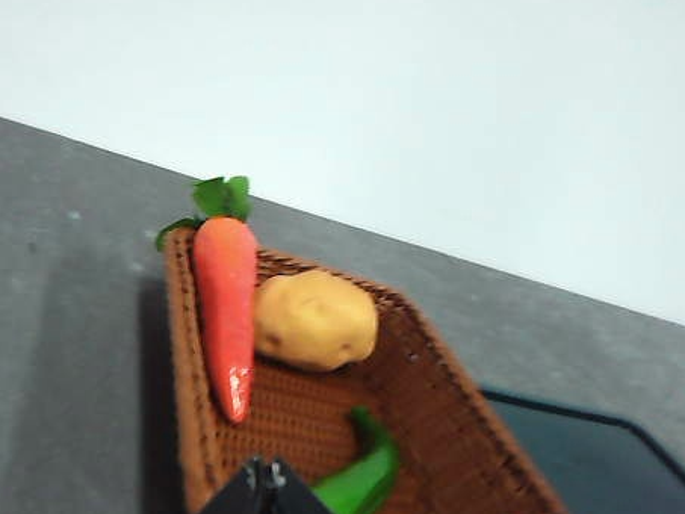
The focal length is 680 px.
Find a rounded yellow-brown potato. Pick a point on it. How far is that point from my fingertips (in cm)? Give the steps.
Where the fingertips would meet: pixel (265, 481), depth ≈ 13.3 cm
Rounded yellow-brown potato: pixel (316, 322), depth ≈ 42.2 cm
Ahead = object depth − fingertip depth = 42.2 − 13.3 = 28.9 cm
Right of the fingertips ≈ 3.2 cm
Down from the fingertips ≈ -3.9 cm
Straight-line distance = √(ahead² + right² + down²) = √(28.9² + 3.2² + (-3.9)²) = 29.3 cm
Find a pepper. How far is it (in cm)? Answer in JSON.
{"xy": [356, 492], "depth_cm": 32.1}
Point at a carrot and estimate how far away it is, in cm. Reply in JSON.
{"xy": [226, 244], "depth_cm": 41.9}
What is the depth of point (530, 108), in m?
0.79
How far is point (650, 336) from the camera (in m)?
0.92
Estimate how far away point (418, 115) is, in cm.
76.4
